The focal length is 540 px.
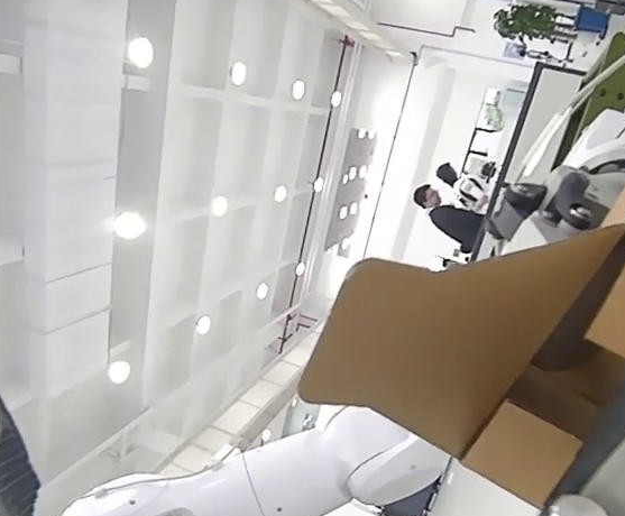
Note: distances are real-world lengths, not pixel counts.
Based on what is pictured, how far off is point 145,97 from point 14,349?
7.507ft

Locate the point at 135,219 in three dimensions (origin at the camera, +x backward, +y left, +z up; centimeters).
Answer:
(-469.3, 154.6, 34.3)

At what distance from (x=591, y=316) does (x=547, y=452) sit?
4.0cm

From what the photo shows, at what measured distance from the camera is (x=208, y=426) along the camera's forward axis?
611.9 cm

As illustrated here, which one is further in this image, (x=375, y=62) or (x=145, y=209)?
(x=375, y=62)

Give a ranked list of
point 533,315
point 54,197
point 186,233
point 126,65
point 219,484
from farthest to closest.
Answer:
point 186,233
point 126,65
point 54,197
point 219,484
point 533,315

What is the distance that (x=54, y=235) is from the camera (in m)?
3.979

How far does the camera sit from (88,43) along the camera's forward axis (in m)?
3.968

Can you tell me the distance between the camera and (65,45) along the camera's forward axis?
3.823m

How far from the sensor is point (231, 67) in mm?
5296

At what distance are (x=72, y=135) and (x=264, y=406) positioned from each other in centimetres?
371.2

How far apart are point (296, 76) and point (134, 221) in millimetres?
2634

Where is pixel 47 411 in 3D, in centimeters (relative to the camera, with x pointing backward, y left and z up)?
(-415.4, 217.7, -121.2)

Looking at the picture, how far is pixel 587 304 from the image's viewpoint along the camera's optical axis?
0.128m

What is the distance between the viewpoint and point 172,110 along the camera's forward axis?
478.6 centimetres

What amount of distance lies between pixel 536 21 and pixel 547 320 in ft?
17.122

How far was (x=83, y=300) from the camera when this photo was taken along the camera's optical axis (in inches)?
168.31

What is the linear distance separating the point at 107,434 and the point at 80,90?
2.967 meters

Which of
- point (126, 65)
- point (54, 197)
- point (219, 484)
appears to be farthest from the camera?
point (126, 65)

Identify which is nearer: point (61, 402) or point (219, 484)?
point (219, 484)

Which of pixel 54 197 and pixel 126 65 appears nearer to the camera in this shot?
pixel 54 197

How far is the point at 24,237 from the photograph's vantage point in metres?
3.956

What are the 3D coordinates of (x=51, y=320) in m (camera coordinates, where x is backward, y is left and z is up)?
(-4.043, 2.028, -0.456)
